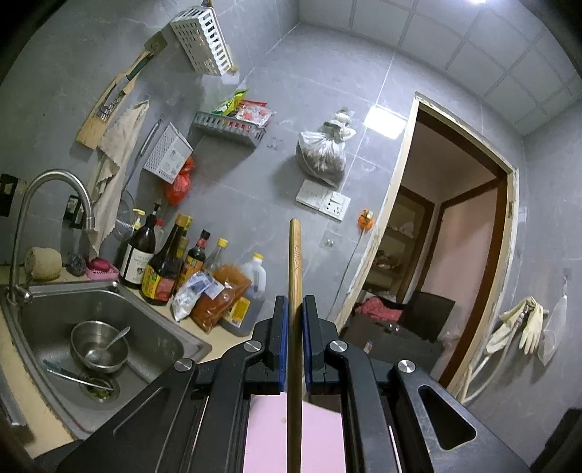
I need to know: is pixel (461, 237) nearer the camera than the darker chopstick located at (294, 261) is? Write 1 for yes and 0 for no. 0
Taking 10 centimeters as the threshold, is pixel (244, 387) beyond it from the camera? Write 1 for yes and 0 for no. 0
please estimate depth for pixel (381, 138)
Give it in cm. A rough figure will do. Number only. 77
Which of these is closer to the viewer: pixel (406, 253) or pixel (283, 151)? pixel (283, 151)
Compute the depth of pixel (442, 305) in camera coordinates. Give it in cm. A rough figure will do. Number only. 115
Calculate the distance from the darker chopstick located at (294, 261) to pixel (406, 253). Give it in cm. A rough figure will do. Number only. 218
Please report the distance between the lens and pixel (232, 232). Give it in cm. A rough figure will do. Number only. 75
